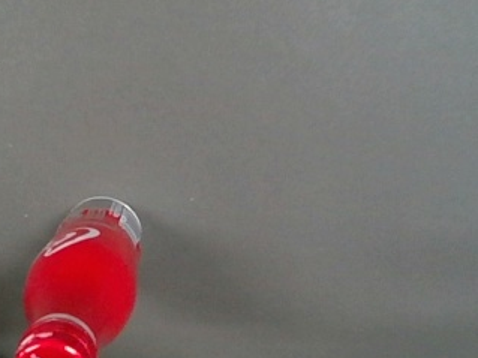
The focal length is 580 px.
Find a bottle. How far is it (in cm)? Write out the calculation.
Location: (81, 279)
Opposite edges: (25, 295), (131, 311)
Apparent span = sqrt((131 - 25)**2 + (311 - 295)**2) = 107 px
Actual span ~ 4.7 cm
Distance = focal length * actual span / apparent span = 580 * 4.7 / 107 = 25.5 cm
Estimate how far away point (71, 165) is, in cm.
36.6
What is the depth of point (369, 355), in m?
0.403
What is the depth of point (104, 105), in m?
0.359
